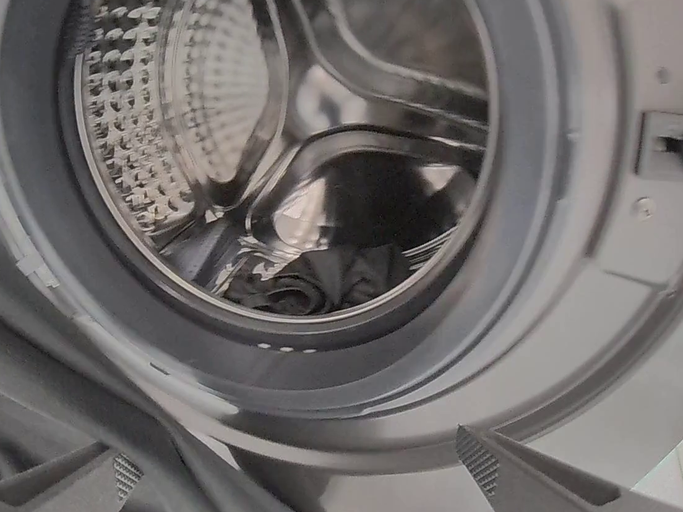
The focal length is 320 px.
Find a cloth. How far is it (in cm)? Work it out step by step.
Position in the image: (336, 279)
Endpoints: (230, 300), (407, 265)
Apparent span = √((407 − 230)² + (300 − 265)²) = 180 px
Actual span ≈ 18.4 cm
Distance = focal length × actual span ÷ apparent span = 320 × 18.4 ÷ 180 = 32.7 cm
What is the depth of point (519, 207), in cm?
9.2
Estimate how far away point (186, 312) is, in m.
0.279
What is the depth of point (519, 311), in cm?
11.2
